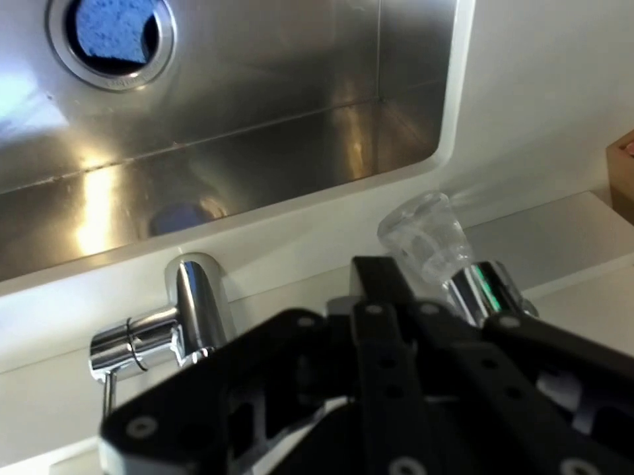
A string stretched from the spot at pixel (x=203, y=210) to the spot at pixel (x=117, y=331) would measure 18.0 centimetres.
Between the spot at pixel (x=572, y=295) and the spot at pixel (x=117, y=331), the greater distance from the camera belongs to the spot at pixel (x=572, y=295).
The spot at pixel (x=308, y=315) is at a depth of 12.1 centimetres.
